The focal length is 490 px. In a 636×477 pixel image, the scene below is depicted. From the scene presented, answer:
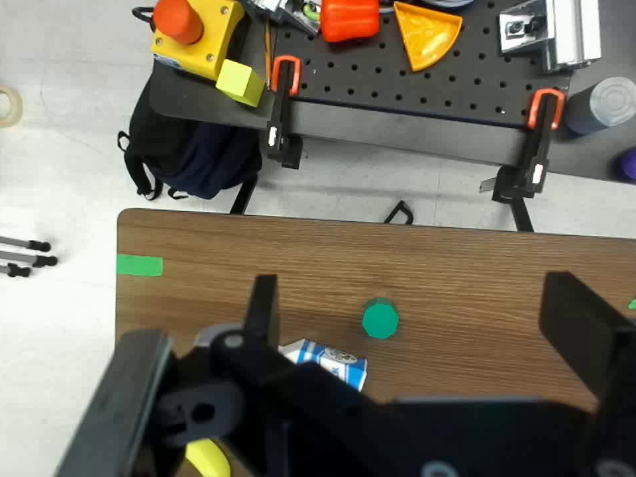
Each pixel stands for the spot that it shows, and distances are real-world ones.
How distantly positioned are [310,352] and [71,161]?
1.23 m

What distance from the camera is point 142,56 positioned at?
1.40 metres

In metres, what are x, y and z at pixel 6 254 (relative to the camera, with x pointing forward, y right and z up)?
(1.465, -0.927, -0.049)

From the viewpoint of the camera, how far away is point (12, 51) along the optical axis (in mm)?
1472

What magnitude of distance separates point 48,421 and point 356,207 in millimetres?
1179

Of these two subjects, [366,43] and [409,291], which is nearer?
[366,43]

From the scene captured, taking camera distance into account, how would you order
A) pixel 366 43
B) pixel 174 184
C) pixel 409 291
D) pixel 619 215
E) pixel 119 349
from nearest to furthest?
pixel 119 349 → pixel 366 43 → pixel 409 291 → pixel 174 184 → pixel 619 215

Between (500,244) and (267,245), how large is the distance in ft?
0.87

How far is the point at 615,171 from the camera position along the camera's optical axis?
1.634 ft

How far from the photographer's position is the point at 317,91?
525mm

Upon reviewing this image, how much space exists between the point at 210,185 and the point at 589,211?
95.0 cm

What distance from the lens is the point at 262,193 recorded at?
1360 millimetres

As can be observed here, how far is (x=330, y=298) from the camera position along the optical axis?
0.57m

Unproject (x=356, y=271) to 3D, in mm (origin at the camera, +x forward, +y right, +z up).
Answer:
(564, 45, -38)

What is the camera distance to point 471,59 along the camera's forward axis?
0.50m

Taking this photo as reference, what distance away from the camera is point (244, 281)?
58.2 cm

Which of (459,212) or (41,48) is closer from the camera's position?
(459,212)

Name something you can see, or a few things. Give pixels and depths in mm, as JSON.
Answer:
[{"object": "black perforated bench", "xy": [392, 87], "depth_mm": 513}]
